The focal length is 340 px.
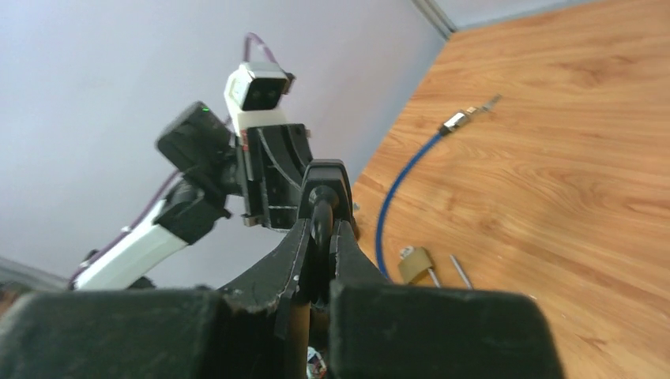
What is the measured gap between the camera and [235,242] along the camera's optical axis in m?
0.845

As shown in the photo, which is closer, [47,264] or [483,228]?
[483,228]

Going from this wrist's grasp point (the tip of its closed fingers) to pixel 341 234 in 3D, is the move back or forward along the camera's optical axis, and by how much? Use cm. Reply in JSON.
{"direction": "back", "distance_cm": 3.0}

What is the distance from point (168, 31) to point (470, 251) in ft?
2.301

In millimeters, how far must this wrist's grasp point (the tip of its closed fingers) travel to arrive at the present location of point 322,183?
23

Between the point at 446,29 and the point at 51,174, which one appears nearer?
the point at 51,174

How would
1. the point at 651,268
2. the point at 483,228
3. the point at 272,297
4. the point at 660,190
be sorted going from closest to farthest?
the point at 272,297 < the point at 651,268 < the point at 660,190 < the point at 483,228

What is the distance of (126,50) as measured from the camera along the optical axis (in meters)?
0.663

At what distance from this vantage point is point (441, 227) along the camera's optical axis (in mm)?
575

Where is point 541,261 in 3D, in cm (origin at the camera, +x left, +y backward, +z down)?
(-26.3, -42.2, 9.3)

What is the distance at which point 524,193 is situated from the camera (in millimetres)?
488

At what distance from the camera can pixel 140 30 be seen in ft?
2.175

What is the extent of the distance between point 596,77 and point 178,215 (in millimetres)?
611

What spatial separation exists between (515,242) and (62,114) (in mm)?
824

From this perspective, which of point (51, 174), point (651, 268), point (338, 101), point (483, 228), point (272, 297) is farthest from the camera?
point (338, 101)

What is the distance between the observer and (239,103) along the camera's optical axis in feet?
1.056

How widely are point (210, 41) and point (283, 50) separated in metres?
0.158

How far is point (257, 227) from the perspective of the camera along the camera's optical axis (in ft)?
2.811

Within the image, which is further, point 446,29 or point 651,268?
point 446,29

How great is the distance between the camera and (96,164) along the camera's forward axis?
2.268 feet

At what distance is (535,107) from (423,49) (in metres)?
0.441

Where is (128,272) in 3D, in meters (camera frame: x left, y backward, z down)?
(0.274, -0.454, 0.115)

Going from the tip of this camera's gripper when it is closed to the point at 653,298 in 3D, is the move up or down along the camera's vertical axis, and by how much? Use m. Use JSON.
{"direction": "down", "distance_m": 0.089}

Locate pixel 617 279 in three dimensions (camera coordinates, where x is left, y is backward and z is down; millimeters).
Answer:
(-301, -354, 97)

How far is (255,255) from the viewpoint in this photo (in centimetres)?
87.5

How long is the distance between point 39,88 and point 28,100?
0.099 feet

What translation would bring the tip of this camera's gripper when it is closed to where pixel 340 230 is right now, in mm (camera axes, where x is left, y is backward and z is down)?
(-9, 24, -2)
